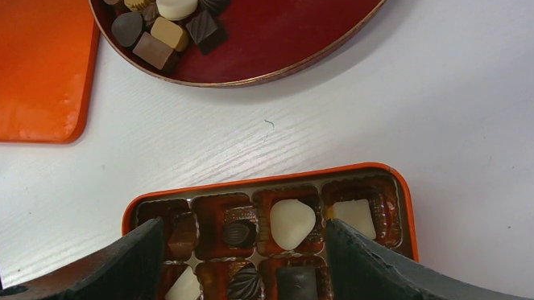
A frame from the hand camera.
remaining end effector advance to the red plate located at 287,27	19 centimeters
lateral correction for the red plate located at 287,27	right
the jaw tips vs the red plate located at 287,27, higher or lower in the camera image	lower
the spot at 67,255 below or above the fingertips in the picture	below
